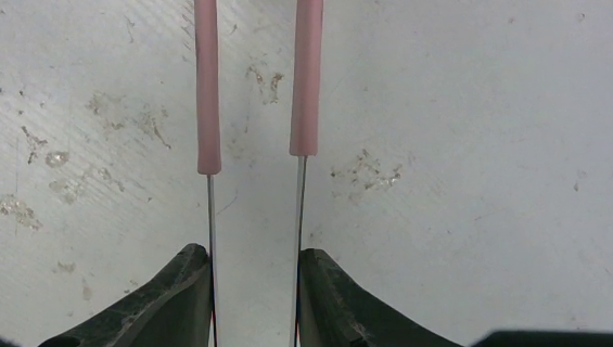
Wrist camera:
<question>Depth-wise, which is further back, pixel 181,60 or pixel 477,311? Tell me briefly.</question>
<answer>Farther: pixel 477,311</answer>
<question>Depth-wise, which is further back, pixel 166,291 or pixel 563,118? Tell me briefly.</question>
<answer>Farther: pixel 563,118</answer>
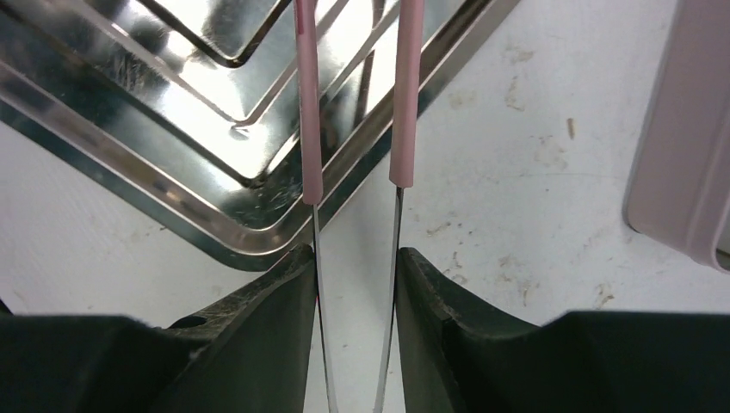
<question>Depth-wise, which is further back, pixel 270,340 or pixel 230,228? Tell me briefly.</question>
<answer>Farther: pixel 230,228</answer>
<question>Depth-wise, which is further back, pixel 113,157 or pixel 365,282? Tell me briefly.</question>
<answer>Farther: pixel 365,282</answer>
